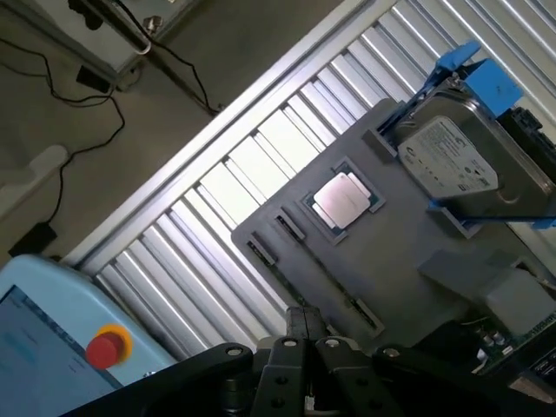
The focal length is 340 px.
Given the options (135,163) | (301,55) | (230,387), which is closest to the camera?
(230,387)

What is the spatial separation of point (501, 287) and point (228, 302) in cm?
24.1

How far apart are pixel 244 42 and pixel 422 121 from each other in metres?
1.115

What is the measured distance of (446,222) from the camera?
30.1 centimetres

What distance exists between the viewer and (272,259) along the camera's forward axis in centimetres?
31.5

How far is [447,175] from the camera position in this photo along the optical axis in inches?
10.17

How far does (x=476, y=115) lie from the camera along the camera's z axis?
0.182 m

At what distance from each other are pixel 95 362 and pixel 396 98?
0.369 m

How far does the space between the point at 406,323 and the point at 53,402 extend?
1.142 feet

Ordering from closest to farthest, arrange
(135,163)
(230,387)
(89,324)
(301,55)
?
1. (230,387)
2. (89,324)
3. (301,55)
4. (135,163)

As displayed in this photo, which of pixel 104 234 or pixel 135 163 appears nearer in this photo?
pixel 104 234

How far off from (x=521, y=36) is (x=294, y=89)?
0.735 feet

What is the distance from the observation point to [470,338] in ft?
0.875

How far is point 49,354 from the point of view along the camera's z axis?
322 millimetres

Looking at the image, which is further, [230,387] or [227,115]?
[227,115]

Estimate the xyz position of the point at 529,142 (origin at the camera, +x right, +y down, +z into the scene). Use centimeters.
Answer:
(13.2, -3.6, 17.6)

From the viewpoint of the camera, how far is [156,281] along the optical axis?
0.354 m

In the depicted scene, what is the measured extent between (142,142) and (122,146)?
0.249ft

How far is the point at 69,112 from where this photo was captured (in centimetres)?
127.6

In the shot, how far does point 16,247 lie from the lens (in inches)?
50.44

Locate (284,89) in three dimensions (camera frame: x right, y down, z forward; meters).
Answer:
(0.007, -0.123, 0.343)

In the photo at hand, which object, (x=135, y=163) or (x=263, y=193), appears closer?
(x=263, y=193)

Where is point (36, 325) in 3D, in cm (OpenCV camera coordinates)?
(-22.8, 10.7, 32.0)
